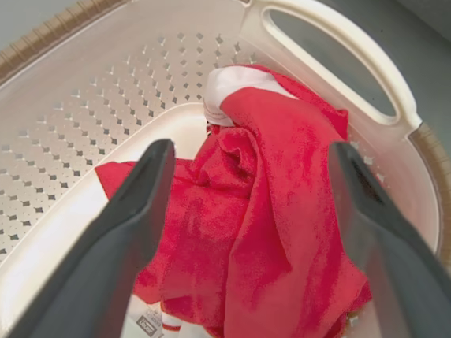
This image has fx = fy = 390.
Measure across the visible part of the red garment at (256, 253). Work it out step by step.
Real span ≈ 15.0 cm
Edge pixels: (206, 328), (347, 121)
Span in pixels = √((347 − 206)² + (328 − 121)²) = 250 px
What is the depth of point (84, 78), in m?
0.223
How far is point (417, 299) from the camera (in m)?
0.064
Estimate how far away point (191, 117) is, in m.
0.327
